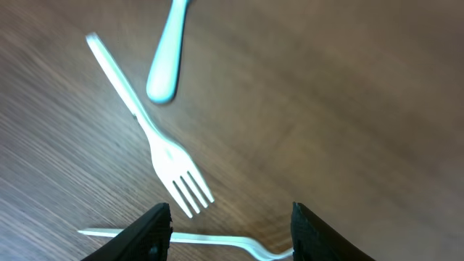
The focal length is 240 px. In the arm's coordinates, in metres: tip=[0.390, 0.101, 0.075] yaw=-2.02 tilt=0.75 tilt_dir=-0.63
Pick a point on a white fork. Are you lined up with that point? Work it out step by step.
White fork: pixel (176, 170)
Where the gripper would land if lowered vertically: (212, 207)
Gap right in the picture ≈ -0.027 m
Gap up in the picture ≈ 0.027 m
Picture right, in the arm's axes = (cos(yaw), sin(yaw)) = (cos(-2.02), sin(-2.02)) = (-0.434, -0.901)
Picture up, in the arm's axes = (-sin(yaw), cos(yaw)) = (0.901, -0.434)
Move = gap right · picture right + gap up · picture up = -0.027 · (-0.434, -0.901) + 0.027 · (0.901, -0.434) = (0.036, 0.013) m
Target = tip + move = (0.390, 0.101) + (0.036, 0.013) = (0.426, 0.114) m
Distance to move = √(0.036² + 0.013²) = 0.038 m
Lined up (within 0.02 m)? 0.038 ≥ 0.02, so no
